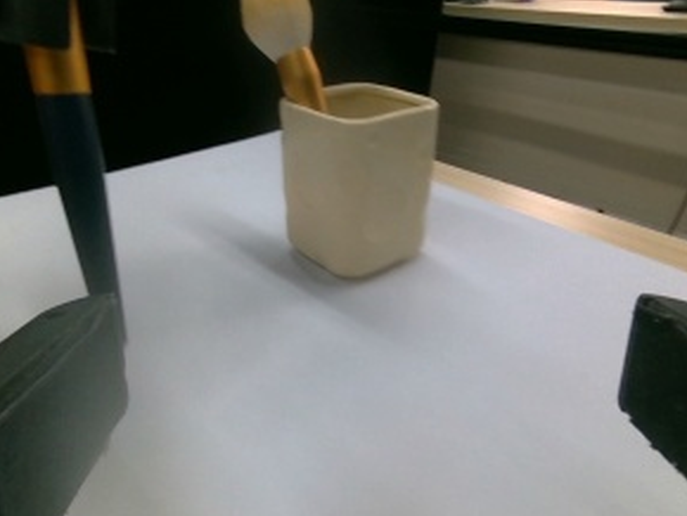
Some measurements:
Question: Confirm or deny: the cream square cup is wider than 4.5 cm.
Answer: yes

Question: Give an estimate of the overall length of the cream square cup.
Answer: 13.5 cm

